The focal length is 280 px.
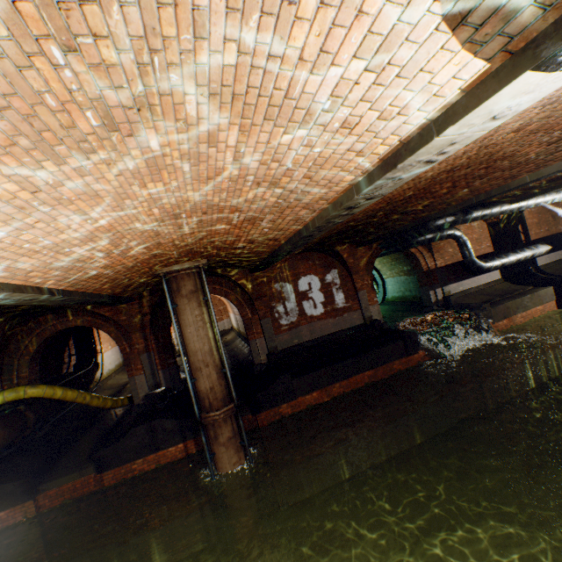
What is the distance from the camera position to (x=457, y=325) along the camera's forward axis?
42.9 feet

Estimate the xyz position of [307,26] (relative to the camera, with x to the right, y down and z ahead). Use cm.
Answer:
(14, -129, 142)

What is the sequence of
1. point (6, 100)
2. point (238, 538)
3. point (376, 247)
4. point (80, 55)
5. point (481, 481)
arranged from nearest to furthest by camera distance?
point (80, 55) → point (6, 100) → point (238, 538) → point (481, 481) → point (376, 247)

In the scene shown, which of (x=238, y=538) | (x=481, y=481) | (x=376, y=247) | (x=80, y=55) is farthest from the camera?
(x=376, y=247)

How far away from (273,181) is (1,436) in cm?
1054

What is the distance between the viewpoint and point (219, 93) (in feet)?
5.89

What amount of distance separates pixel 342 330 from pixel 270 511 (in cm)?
758

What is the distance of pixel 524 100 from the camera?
197cm

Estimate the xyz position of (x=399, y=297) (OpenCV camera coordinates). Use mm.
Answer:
(7881, 1084, 18750)

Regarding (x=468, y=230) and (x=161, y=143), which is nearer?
(x=161, y=143)

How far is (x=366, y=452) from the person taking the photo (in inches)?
435

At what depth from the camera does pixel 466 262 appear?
1287 centimetres

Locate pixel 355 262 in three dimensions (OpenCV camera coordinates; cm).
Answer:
(358, -87, 1356)

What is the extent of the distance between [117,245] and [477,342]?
14428mm

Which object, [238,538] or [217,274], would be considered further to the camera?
[217,274]

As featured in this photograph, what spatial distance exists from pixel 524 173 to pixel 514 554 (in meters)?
10.1

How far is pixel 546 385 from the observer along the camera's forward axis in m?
13.5

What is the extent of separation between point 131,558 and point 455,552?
9.78m

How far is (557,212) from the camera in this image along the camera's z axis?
57.6ft

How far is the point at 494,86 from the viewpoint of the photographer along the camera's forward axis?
177 cm

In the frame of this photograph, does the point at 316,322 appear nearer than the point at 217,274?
No

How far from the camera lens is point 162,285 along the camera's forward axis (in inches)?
406

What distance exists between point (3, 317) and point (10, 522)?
233 inches
